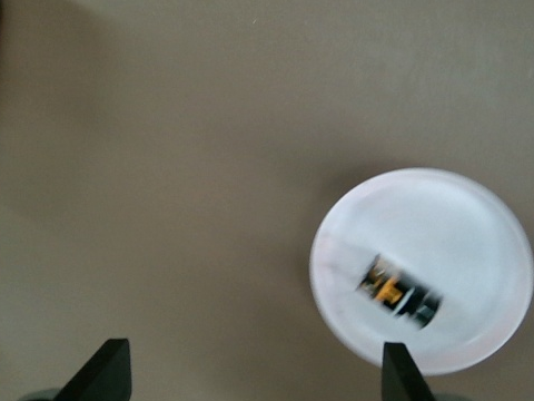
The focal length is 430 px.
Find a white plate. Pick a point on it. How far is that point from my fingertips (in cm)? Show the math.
Where the fingertips would meet: at (260, 352), depth ≈ 16.4 cm
White plate: at (433, 222), depth ≈ 37.7 cm
Forward = object depth - fingertip depth = 37.7 - 16.4 = 21.3 cm
Right of the fingertips ≈ 13.7 cm
Down from the fingertips ≈ -3.6 cm
Distance = √(forward² + right² + down²) = √(21.3² + 13.7² + (-3.6)²) = 25.6 cm
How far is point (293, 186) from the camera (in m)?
0.42
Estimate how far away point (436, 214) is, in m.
0.38
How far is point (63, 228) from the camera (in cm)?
50.6
